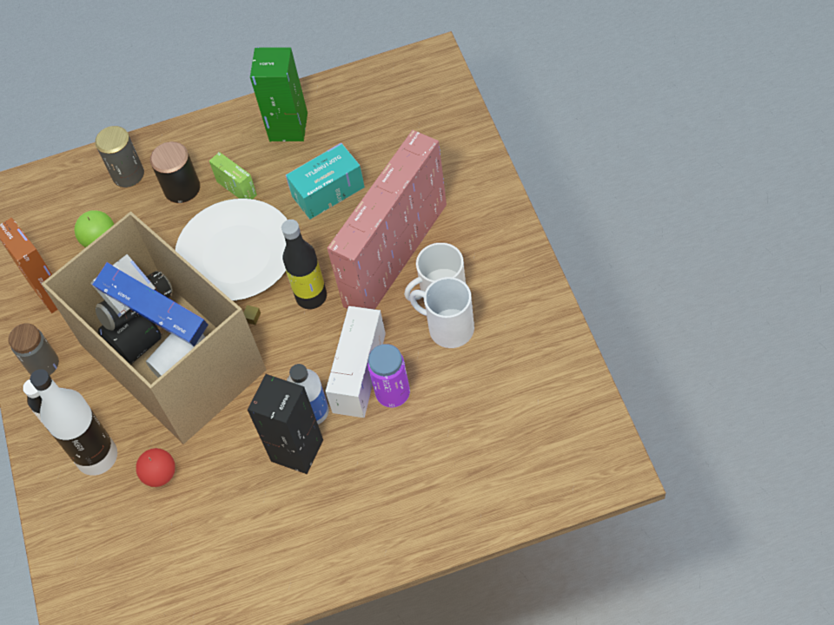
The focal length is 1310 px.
Quick one: depth of the box @ (325, 180), in meters?
Answer: 2.49
Find the distance between the surface at (436, 305) and the camera. Use meters.
Answer: 2.37
From the camera, how far is the surface at (136, 360), in meters?
Answer: 2.41
Next, the distance between the jar @ (388, 375) and the box @ (325, 180). Use meters.
Answer: 0.47
Where along the depth axis is the surface at (525, 84), counting from the camera, in meters?
Answer: 3.50
In this image, is the surface at (749, 388) over 5.5 m away from the camera? Return a boolean.
Answer: False
